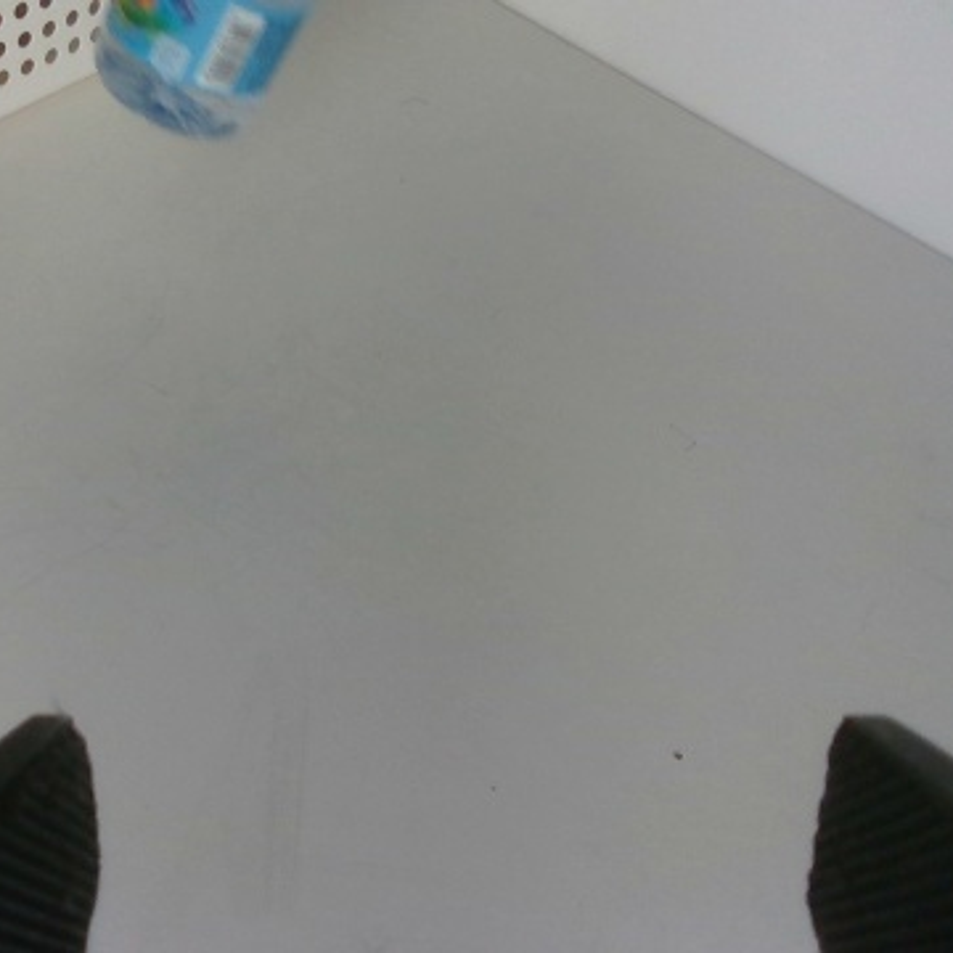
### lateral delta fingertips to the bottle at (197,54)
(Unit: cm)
7.7 centimetres to the left, approximately.

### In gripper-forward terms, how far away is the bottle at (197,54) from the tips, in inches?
Around 13.0 inches forward.

